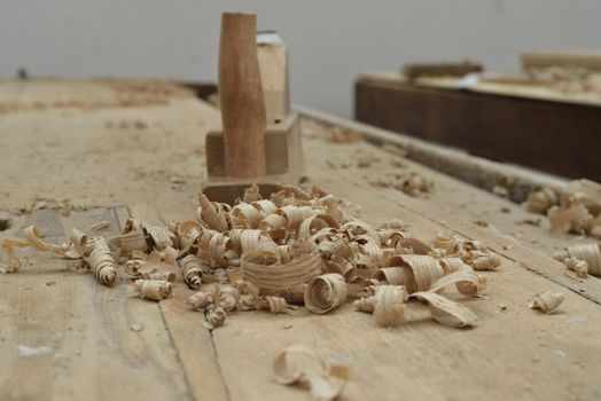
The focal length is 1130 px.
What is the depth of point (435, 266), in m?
0.603
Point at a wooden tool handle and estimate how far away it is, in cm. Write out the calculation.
Position in the image: (241, 96)
Endpoints: (236, 13), (247, 175)
Size in pixels = sqrt((247 - 236)**2 + (175 - 13)**2) = 162 px
Physical size ~ 11.3 cm
Distance from the camera = focal length * physical size / size in pixels = 1130 * 11.3 / 162 = 78.8 cm
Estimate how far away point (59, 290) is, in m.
0.602
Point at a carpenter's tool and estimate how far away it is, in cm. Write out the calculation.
Position in the image: (249, 113)
Endpoints: (242, 194), (251, 15)
Size in pixels = sqrt((251 - 242)**2 + (194 - 15)**2) = 179 px
Physical size ~ 12.5 cm
Distance from the camera = focal length * physical size / size in pixels = 1130 * 12.5 / 179 = 78.9 cm
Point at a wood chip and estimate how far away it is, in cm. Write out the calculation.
Position in the image: (447, 311)
Endpoints: (414, 293), (474, 324)
Size in pixels = sqrt((474 - 414)**2 + (324 - 293)**2) = 68 px
Physical size ~ 3.4 cm
Distance from the camera = focal length * physical size / size in pixels = 1130 * 3.4 / 68 = 56.5 cm
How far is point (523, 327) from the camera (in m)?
0.559
